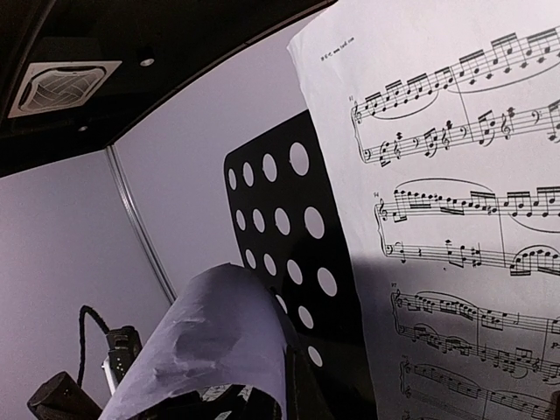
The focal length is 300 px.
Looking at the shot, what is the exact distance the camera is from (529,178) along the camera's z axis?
0.228 feet

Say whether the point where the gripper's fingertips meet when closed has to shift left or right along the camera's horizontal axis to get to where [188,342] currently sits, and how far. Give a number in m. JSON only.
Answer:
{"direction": "left", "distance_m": 0.033}

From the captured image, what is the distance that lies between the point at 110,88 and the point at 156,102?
0.775m

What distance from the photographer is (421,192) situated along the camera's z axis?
4.38 inches

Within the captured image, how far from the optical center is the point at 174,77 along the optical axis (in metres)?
3.427

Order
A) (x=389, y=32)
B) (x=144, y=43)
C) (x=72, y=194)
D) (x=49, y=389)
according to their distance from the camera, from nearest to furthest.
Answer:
(x=389, y=32) < (x=49, y=389) < (x=72, y=194) < (x=144, y=43)

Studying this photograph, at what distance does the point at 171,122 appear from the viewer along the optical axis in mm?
755

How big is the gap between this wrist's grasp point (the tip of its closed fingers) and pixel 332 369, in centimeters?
15.8

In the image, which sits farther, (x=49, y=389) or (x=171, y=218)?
(x=171, y=218)

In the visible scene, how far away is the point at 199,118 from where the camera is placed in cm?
71.3

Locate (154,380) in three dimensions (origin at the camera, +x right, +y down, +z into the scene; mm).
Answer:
(-40, 54, 78)

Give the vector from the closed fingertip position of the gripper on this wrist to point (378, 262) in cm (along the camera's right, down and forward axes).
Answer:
(4.7, -2.5, 4.9)

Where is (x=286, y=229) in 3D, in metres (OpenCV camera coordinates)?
(0.004, 0.016, 0.230)

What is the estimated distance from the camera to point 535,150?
65 millimetres

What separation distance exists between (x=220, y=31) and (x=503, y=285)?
140.52 inches

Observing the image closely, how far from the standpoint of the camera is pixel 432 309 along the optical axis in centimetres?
11.9

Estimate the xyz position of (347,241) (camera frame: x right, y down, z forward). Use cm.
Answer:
(3.6, 1.8, 16.1)

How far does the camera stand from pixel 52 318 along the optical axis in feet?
2.047

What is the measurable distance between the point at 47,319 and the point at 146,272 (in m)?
0.397

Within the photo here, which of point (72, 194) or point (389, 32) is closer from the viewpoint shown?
point (389, 32)

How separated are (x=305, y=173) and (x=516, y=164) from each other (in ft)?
0.430

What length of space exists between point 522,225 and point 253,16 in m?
3.401

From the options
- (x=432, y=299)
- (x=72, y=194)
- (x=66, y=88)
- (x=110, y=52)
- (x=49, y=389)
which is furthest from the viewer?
(x=110, y=52)

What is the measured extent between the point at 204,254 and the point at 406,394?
783mm

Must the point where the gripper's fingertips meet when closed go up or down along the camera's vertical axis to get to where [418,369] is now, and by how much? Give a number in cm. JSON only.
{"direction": "down", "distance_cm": 3.4}

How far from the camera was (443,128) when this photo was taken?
0.093m

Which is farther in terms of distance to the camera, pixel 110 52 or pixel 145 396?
pixel 110 52
